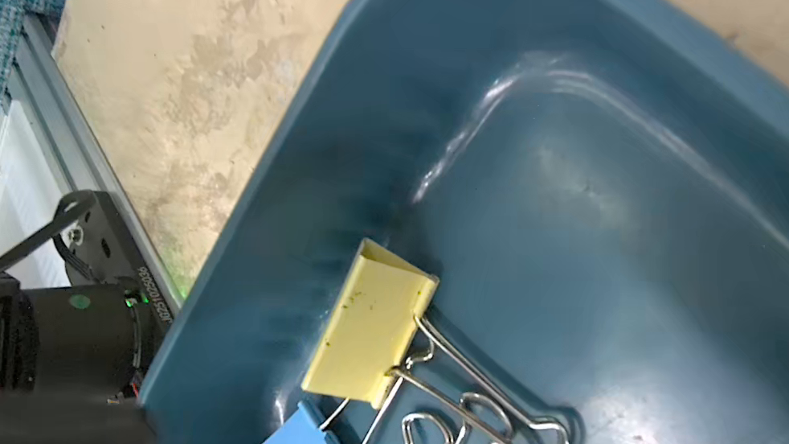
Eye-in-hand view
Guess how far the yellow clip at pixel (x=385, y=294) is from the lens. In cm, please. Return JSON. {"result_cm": 18.9}
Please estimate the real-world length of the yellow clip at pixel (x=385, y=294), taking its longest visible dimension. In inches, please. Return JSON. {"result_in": 2.1}
